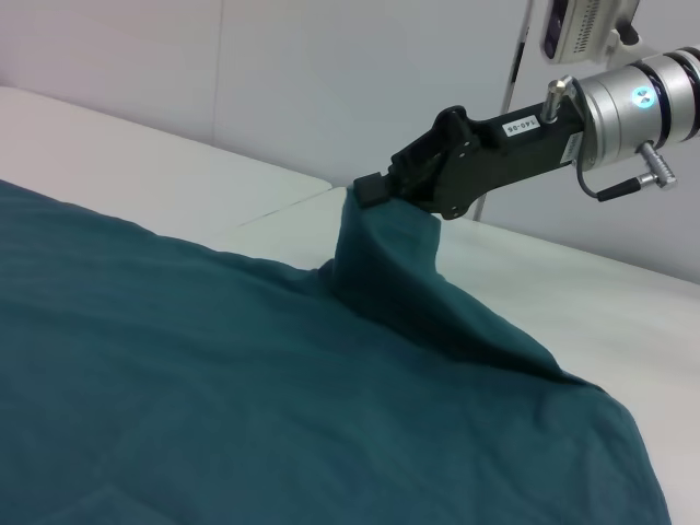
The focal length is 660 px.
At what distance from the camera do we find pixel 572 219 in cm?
76.8

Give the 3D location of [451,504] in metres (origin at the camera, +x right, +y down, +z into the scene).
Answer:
(0.054, 0.118, 0.334)

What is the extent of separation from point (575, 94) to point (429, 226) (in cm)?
13.0

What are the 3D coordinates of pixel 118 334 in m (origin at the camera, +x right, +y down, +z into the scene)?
(-0.144, 0.043, 0.431)

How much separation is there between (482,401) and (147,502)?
8.40 inches

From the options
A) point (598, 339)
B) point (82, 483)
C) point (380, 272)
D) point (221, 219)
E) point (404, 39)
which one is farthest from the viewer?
point (404, 39)

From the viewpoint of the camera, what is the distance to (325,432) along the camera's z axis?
370 mm

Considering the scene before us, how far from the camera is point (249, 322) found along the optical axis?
0.471 meters

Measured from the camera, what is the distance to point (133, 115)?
0.989m

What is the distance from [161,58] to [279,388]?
0.684 meters

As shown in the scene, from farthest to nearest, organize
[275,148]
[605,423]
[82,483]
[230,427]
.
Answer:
1. [275,148]
2. [605,423]
3. [230,427]
4. [82,483]

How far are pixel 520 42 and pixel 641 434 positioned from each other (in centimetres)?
46.7

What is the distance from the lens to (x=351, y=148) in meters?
0.855

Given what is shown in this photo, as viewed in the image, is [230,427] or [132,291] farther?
[132,291]

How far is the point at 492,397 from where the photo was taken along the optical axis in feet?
1.396

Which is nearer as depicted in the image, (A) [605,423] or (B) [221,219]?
(A) [605,423]

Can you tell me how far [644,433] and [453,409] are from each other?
0.129 meters

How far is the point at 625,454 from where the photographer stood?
0.390 meters

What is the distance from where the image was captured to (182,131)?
0.961m

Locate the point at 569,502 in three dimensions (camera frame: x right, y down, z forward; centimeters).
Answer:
(11.7, 12.2, 34.9)

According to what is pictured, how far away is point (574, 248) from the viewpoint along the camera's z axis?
77.0cm

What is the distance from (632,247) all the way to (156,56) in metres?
0.672

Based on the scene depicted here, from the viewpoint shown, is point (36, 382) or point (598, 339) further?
point (598, 339)
